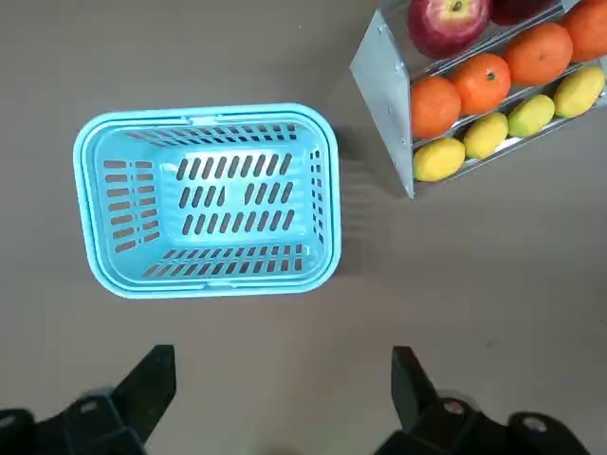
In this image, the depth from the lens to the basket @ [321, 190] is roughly 48.6 cm.
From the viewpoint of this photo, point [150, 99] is 60.1 cm away.
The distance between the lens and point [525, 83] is 46.9 cm.
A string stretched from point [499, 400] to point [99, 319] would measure 75.7 cm.
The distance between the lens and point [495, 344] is 66.8 cm.
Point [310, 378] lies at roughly 68.1 cm from the camera.
